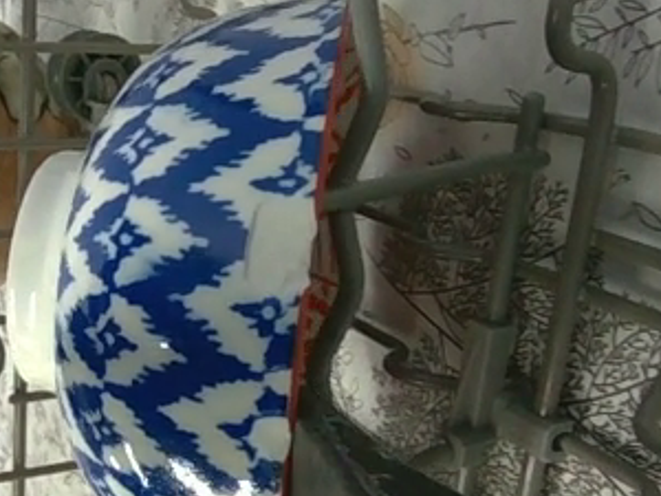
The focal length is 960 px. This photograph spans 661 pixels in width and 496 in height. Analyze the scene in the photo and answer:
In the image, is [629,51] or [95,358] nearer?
[95,358]

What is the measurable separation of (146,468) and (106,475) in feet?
0.036

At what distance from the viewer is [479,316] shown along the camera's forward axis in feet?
0.682

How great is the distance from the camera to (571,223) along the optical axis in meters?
0.186

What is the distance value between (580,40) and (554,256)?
0.040 metres

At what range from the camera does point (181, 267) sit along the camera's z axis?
131mm

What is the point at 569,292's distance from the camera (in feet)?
0.618

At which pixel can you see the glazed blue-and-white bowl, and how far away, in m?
[183,252], 0.131 m

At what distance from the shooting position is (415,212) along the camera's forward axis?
0.226m

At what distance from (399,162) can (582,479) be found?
3.20 inches

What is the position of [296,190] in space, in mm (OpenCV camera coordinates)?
(-5, -8, 129)

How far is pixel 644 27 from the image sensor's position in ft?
0.576

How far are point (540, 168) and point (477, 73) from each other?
28 mm

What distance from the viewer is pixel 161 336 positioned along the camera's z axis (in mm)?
131

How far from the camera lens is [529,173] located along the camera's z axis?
0.196 m

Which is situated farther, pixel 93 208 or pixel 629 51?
pixel 629 51

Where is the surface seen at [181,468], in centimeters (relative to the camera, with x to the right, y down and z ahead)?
(-2.1, 3.2, 13.5)
